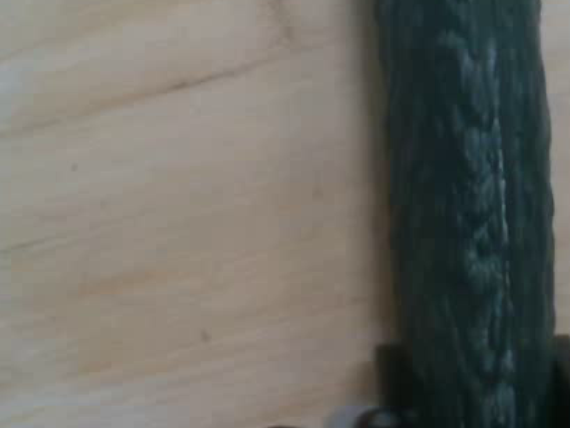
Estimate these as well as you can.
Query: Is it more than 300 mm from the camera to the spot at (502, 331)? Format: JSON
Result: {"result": false}
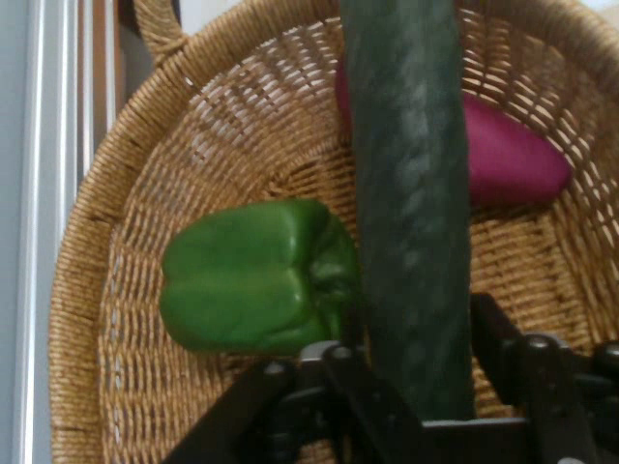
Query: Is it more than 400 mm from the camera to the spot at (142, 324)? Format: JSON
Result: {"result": false}
